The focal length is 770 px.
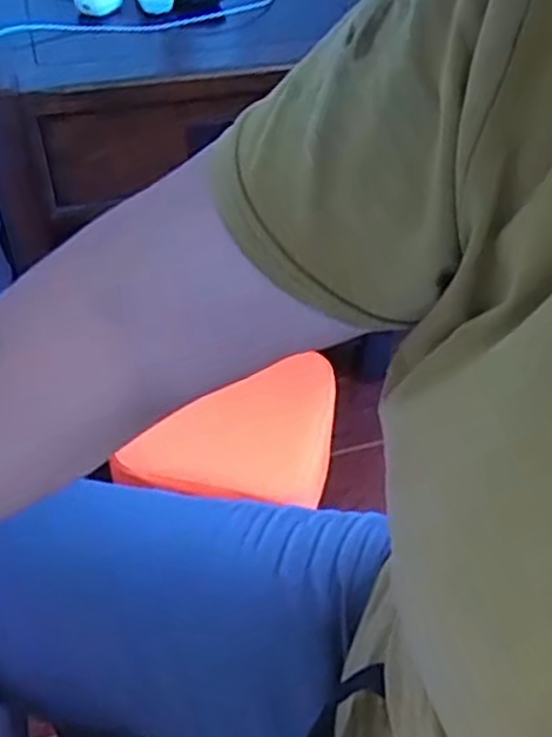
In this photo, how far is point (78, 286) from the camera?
32.2 centimetres

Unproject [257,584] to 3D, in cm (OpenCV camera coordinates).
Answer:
(-1.1, 14.0, 51.8)

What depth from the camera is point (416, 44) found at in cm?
22.7

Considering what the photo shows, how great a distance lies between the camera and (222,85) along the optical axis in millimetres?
895

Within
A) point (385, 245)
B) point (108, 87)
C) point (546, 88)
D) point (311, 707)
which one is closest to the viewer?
point (546, 88)

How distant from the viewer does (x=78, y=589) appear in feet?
1.714

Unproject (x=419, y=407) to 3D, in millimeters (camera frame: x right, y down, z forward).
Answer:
(47, 12, 251)

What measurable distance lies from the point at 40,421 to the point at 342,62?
0.672ft

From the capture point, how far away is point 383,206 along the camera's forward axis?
0.253 metres

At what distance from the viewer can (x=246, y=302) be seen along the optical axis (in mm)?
311

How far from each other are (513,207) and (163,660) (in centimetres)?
39.6

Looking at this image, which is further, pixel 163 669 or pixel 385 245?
pixel 163 669

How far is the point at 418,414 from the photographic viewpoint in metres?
0.250

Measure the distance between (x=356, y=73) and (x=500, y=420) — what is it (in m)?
0.119

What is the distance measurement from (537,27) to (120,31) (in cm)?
87.3

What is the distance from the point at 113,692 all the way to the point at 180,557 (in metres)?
0.093

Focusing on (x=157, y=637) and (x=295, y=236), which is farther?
(x=157, y=637)

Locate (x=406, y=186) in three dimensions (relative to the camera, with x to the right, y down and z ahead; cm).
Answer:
(4.3, -6.0, 24.6)

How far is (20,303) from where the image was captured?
1.105ft

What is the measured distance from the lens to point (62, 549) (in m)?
0.537

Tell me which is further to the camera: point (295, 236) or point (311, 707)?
point (311, 707)

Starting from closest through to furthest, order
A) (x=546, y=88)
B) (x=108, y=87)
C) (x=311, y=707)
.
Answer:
(x=546, y=88) → (x=311, y=707) → (x=108, y=87)

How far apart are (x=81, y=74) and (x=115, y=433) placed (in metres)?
0.630
